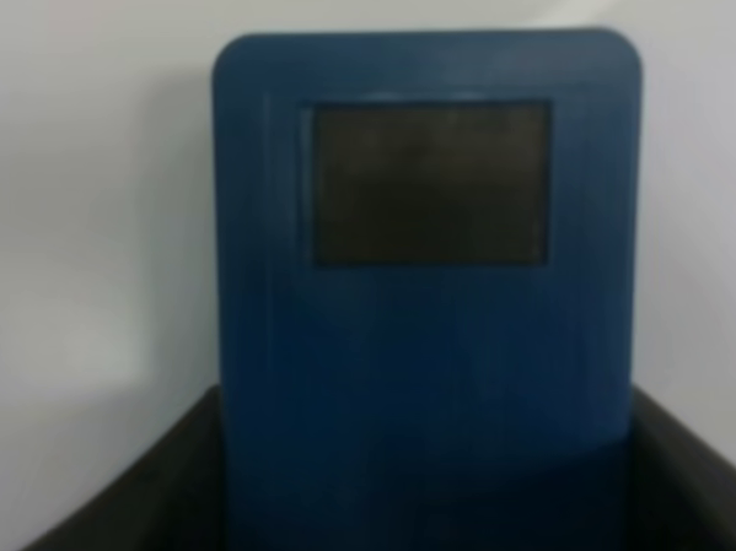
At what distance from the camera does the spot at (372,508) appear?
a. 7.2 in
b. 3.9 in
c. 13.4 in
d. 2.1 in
b.
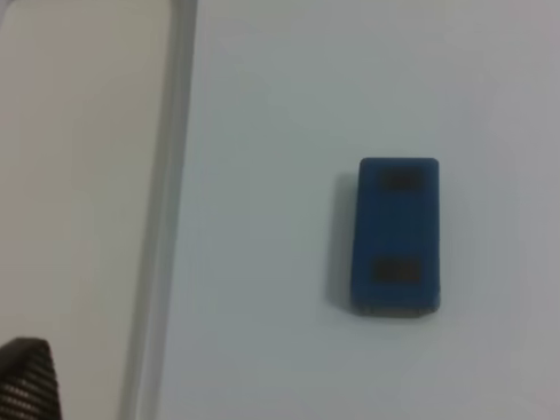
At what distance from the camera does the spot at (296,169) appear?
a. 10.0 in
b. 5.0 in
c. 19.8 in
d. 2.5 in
c.
